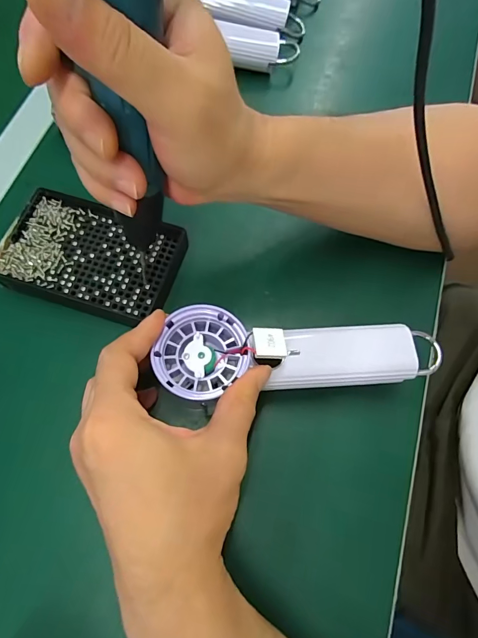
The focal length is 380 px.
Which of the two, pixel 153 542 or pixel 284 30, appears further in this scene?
pixel 284 30

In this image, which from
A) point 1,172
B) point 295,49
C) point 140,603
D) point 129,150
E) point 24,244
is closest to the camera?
point 140,603

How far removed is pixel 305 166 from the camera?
22.9 centimetres

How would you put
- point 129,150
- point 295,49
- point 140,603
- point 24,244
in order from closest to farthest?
point 140,603 → point 129,150 → point 24,244 → point 295,49

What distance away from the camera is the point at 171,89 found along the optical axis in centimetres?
15.4

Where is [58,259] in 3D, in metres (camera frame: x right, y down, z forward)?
(-0.149, -0.048, 0.304)

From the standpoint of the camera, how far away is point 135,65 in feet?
0.470

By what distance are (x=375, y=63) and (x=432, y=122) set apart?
228mm

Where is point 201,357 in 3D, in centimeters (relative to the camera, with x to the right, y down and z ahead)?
(-2.5, 2.6, 24.5)

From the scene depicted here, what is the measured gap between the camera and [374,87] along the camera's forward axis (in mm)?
430

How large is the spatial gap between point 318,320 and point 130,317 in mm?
180

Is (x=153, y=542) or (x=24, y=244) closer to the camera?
(x=153, y=542)

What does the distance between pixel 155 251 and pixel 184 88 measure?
6.61 inches

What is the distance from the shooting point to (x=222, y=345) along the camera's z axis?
0.817 feet

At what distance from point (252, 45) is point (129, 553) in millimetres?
456

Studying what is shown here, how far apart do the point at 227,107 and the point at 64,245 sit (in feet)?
0.637

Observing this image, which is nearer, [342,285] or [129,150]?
[129,150]

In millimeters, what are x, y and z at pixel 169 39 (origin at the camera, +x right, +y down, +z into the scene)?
(-31, -120, 169)

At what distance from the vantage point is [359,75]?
43.6 cm

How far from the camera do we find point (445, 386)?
425mm

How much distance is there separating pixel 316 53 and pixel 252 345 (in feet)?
1.224

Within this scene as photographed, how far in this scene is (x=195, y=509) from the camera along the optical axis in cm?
16.8

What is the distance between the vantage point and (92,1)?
130 millimetres
